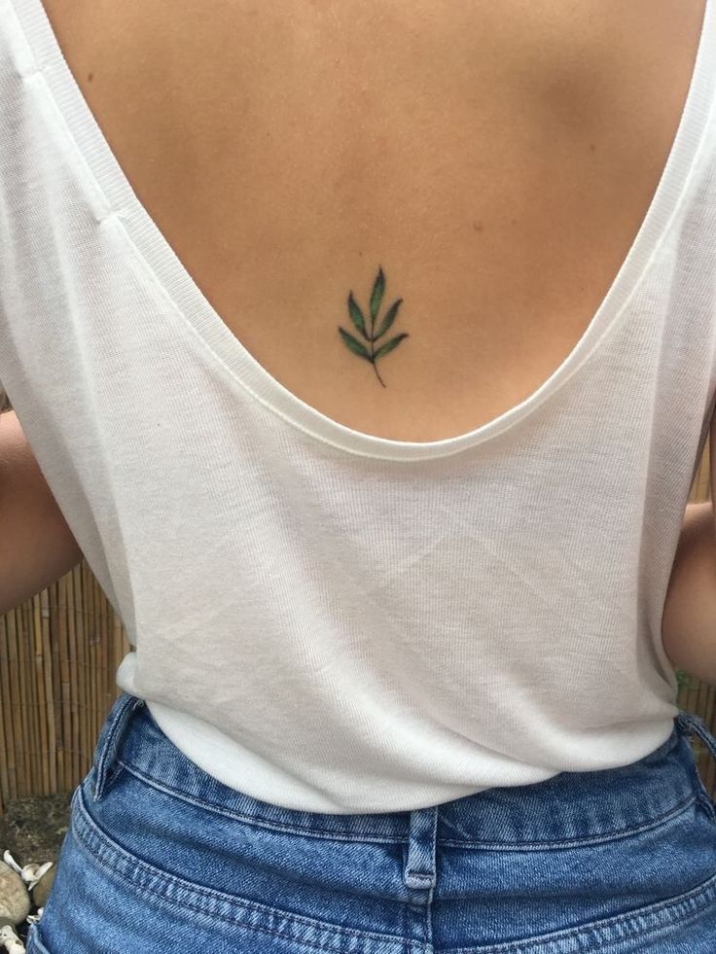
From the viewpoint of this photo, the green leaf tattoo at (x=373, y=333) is 68.9 centimeters away.
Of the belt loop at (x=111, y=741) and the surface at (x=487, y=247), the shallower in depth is the surface at (x=487, y=247).
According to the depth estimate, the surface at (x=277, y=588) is 72.9 centimeters from the camera.
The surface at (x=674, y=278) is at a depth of 69.4 centimeters.
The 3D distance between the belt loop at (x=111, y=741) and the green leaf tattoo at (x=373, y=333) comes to 27.2 centimeters.
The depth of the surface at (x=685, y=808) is 81.2 centimeters.
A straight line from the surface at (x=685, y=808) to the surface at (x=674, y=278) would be 28.8 centimeters long.
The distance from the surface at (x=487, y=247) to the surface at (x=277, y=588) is 18.6 centimeters.
